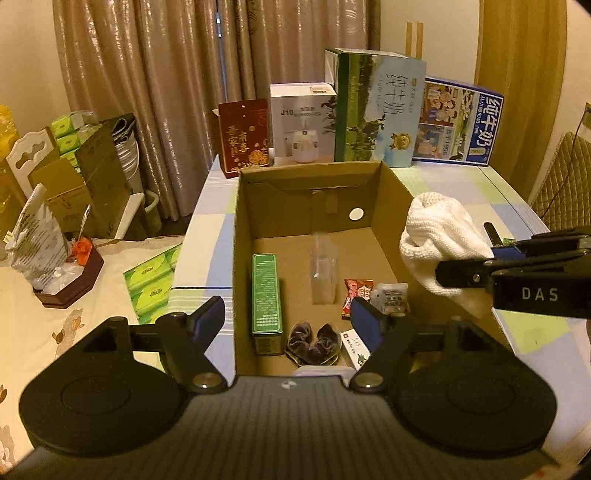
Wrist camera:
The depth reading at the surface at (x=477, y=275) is 14.6 centimeters.
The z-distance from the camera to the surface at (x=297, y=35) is 112.8 centimeters.
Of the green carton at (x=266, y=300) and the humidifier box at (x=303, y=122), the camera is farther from the humidifier box.
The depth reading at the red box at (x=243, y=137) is 56.1 centimeters.
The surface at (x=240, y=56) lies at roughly 118.1 centimeters from the camera.
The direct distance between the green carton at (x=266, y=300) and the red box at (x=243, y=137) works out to 39.2 centimeters.
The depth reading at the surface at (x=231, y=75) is 122.6 centimeters.
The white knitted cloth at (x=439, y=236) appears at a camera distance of 16.5 centimeters.
